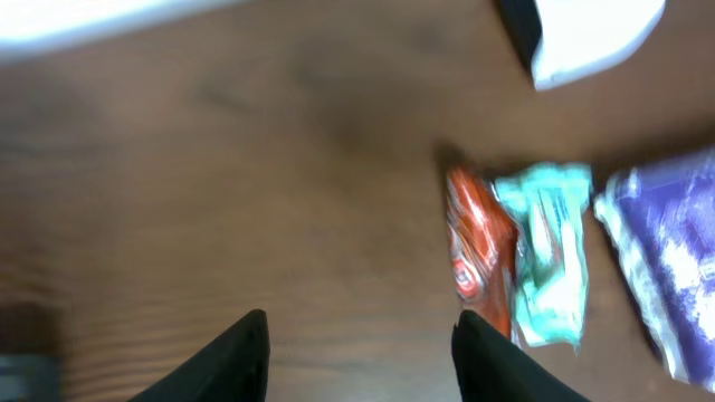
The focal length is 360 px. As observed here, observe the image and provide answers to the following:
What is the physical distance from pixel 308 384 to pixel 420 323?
9.6cm

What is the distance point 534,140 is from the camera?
28.8cm

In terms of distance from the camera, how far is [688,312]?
0.210 m

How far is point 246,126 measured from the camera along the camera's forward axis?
1.027 feet

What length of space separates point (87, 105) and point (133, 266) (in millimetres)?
160

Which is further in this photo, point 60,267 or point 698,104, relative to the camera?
point 60,267

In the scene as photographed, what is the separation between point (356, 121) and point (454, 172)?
9.8cm

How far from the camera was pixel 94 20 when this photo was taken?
342 mm

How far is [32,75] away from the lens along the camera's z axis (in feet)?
1.128

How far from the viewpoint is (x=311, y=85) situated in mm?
314

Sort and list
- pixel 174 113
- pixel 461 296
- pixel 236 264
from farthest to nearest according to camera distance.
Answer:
pixel 174 113, pixel 236 264, pixel 461 296

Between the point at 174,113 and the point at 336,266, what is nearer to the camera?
the point at 336,266

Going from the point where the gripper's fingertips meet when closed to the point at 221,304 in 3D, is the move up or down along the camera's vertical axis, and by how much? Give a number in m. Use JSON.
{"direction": "down", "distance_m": 0.048}

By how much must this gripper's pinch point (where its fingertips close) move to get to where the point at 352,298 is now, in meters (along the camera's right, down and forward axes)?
(-0.005, 0.041, 0.184)

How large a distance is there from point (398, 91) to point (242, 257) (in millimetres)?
188

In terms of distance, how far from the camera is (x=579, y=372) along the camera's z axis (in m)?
0.255

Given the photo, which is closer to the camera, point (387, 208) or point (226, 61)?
point (387, 208)

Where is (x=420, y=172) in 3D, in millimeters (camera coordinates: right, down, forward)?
(48, -24, 292)

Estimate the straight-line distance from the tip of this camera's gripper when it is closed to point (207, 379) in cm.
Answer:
4.3

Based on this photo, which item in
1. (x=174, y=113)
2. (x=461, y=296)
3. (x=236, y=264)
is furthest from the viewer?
(x=174, y=113)

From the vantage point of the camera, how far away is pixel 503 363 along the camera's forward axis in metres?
0.065

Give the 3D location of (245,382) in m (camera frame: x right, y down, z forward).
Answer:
(-0.025, 0.040, 0.079)

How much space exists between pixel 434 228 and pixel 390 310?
71 millimetres

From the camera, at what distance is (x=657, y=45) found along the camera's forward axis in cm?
29.3

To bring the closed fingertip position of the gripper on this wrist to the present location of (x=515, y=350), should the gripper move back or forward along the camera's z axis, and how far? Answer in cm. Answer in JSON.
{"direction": "back", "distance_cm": 2.5}

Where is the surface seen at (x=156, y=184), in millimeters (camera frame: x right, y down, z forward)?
(-175, -15, 311)

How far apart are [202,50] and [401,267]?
0.264m
